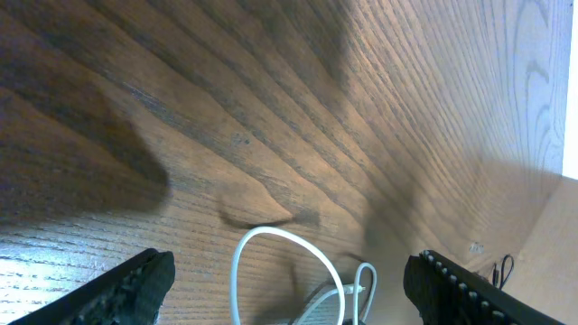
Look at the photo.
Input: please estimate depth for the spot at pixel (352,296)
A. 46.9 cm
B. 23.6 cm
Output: B
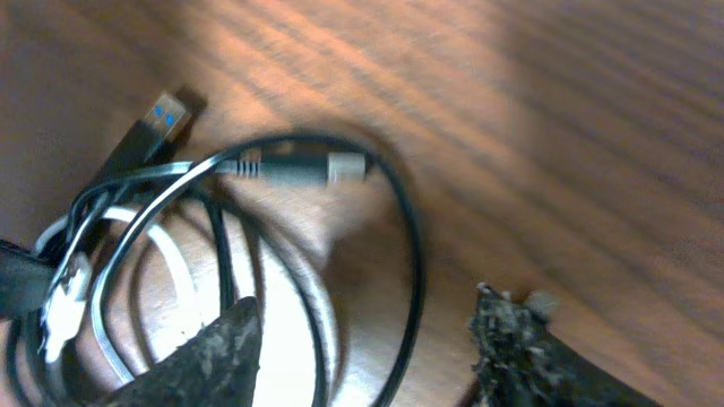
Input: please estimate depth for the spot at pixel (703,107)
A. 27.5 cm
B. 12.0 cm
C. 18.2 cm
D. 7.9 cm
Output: B
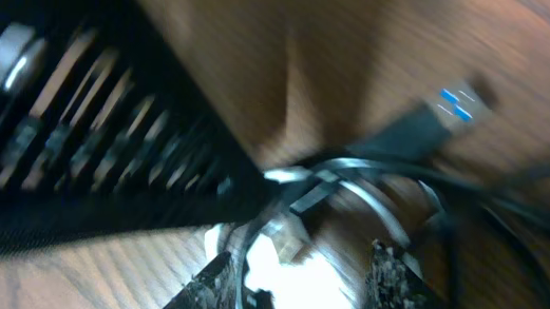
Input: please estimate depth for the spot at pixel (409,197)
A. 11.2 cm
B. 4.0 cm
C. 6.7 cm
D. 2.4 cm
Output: A
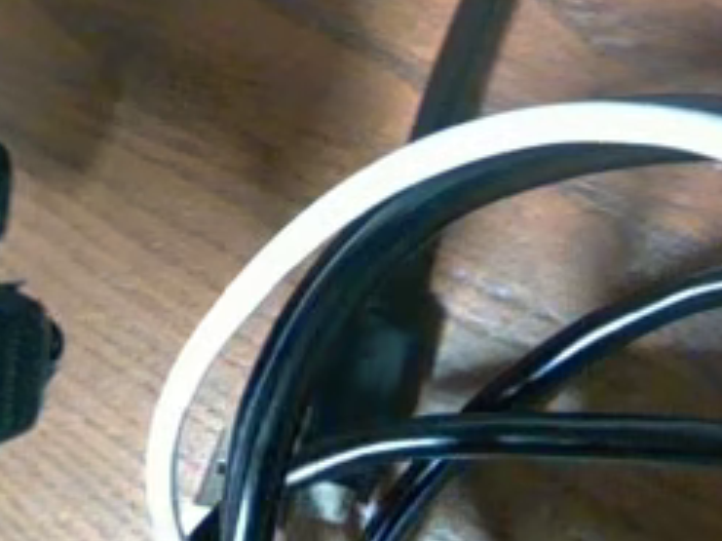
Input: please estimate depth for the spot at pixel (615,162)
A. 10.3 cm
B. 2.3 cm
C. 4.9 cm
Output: A
